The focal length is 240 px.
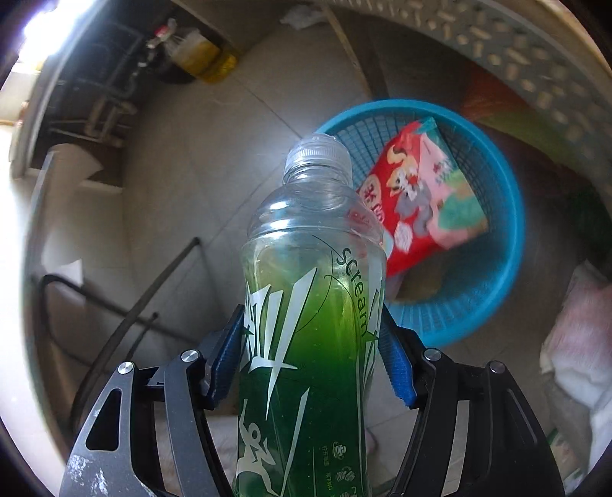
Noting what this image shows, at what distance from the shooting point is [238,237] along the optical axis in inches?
20.68

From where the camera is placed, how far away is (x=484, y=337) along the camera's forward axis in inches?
12.16

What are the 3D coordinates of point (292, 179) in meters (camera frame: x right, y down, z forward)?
(-0.011, -0.035, 0.111)

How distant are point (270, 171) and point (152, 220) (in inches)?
21.21

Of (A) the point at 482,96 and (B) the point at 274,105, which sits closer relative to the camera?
(A) the point at 482,96

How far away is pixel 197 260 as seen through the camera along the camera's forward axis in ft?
1.898

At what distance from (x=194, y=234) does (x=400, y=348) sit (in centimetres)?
63.5

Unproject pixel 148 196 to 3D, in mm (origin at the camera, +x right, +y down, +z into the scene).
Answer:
(-648, -217, 737)

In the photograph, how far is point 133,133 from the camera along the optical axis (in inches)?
37.18

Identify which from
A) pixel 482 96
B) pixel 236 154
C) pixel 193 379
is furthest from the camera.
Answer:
pixel 236 154

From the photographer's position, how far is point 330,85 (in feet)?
1.513

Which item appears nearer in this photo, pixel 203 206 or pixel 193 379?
pixel 193 379

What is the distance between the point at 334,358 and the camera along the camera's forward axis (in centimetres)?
7.9

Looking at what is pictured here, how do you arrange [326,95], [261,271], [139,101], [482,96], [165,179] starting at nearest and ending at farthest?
1. [261,271]
2. [482,96]
3. [326,95]
4. [165,179]
5. [139,101]

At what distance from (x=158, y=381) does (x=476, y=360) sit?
44.7 centimetres

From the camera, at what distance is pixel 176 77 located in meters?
0.631

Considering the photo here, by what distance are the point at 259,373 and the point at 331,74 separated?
0.622 metres

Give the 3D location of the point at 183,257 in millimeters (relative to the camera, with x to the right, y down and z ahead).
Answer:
(-355, 13, 566)

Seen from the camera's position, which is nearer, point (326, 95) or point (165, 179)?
point (326, 95)

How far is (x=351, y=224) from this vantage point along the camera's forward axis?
0.096 m

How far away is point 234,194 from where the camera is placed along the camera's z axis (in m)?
0.543

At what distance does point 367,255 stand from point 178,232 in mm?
687
